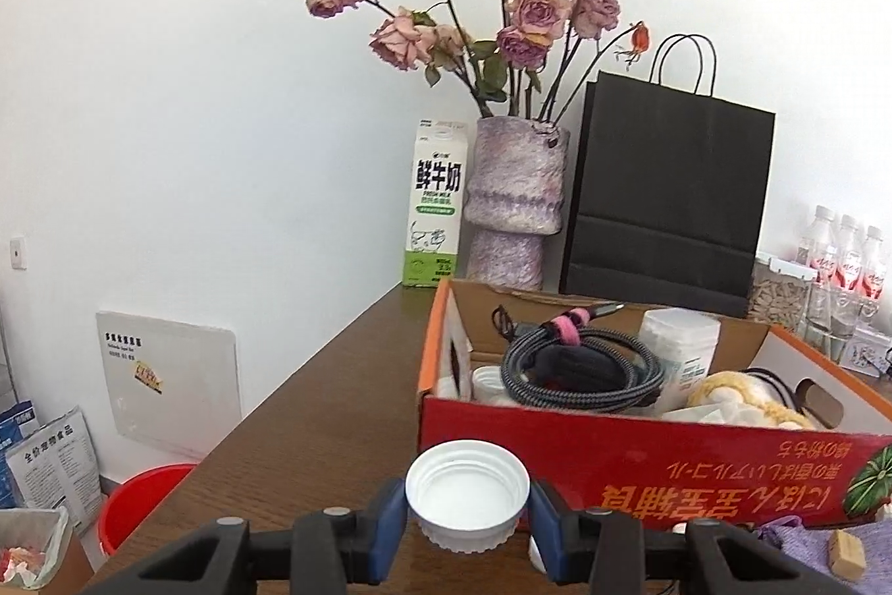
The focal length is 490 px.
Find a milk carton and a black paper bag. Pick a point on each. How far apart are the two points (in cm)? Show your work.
Milk carton: pixel (438, 170), depth ≈ 62.5 cm
Black paper bag: pixel (672, 167), depth ≈ 56.8 cm
Gap in the image plane ≈ 30.7 cm
Depth gap = 62.5 - 56.8 = 5.7 cm
Distance = √(gap in the image plane² + depth gap²) = √(30.7² + 5.7²) = 31.2 cm
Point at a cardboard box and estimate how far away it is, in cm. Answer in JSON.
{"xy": [665, 474], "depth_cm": 22.1}
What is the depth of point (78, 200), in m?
0.82
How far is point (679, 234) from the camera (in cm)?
59.4
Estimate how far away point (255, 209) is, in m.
0.78
